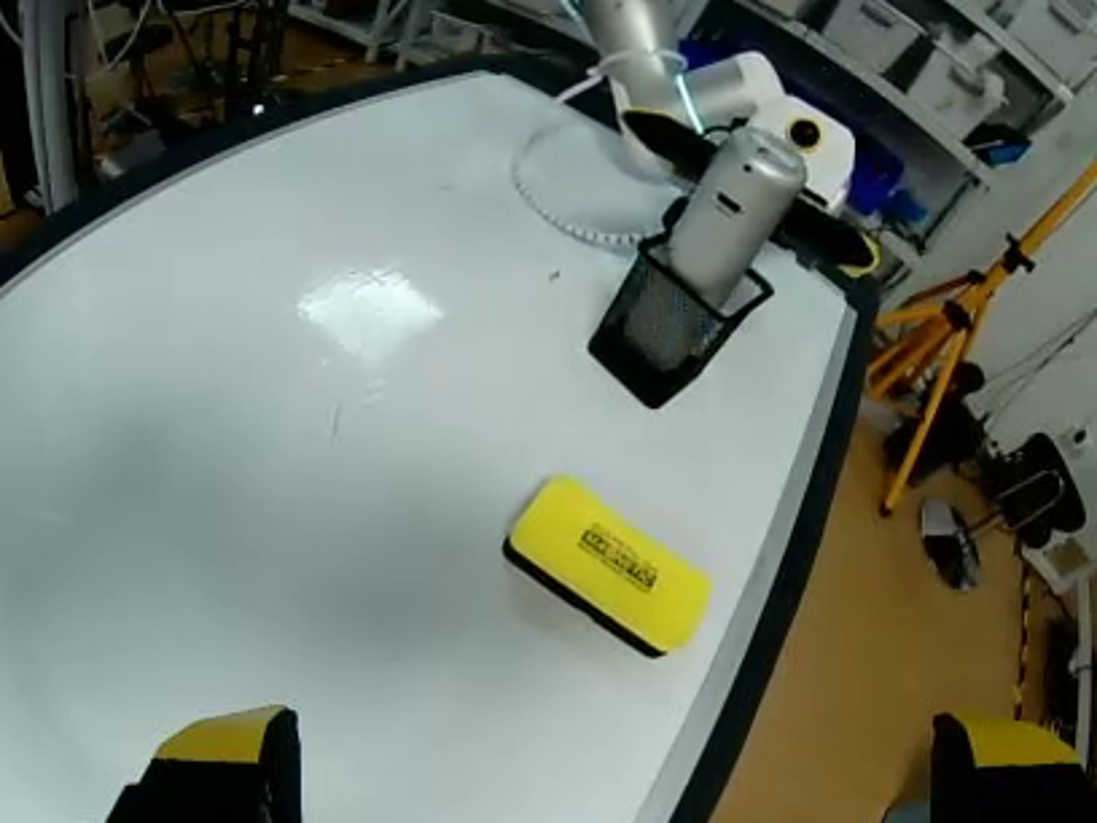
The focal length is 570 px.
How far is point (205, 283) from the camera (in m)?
0.300
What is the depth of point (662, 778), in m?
0.270
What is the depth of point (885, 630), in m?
1.484
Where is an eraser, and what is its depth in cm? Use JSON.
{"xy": [608, 563], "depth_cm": 29.4}
